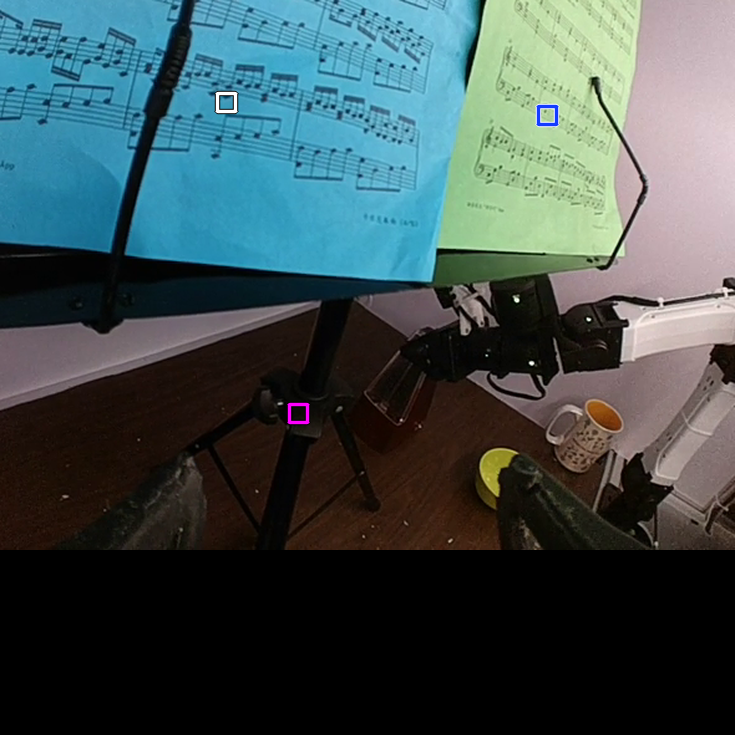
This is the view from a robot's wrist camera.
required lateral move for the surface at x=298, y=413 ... Left.
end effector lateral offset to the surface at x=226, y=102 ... 1.5 in left.
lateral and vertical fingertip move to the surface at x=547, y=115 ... 4.5 in right and 3.0 in up.
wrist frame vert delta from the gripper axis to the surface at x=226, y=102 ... 3.3 in up.
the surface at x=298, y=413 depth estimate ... 10.6 in.
